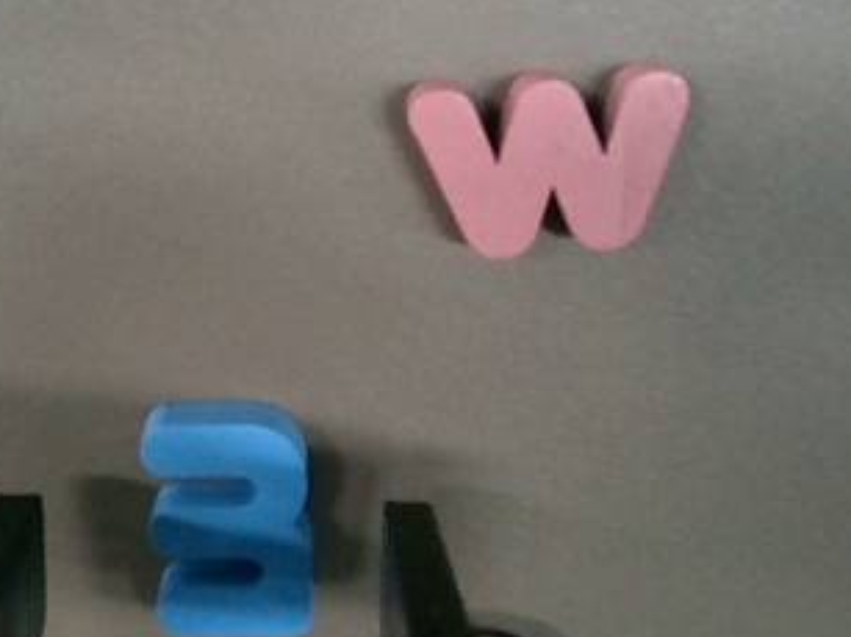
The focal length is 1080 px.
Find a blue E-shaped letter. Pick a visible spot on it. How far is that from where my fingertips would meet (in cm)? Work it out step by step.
Where the fingertips would meet: at (210, 586), depth: about 16.4 cm
Blue E-shaped letter: at (228, 519), depth: about 15.4 cm
Forward = object depth - fingertip depth = 15.4 - 16.4 = -1.0 cm
Right of the fingertips: about 0.3 cm
Down from the fingertips: about -1.4 cm
Total distance = sqrt(forward^2 + right^2 + down^2) = sqrt((-1.0)^2 + 0.3^2 + (-1.4)^2) = 1.7 cm
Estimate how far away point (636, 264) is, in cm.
15.0
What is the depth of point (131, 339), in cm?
15.7
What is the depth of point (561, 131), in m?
0.138
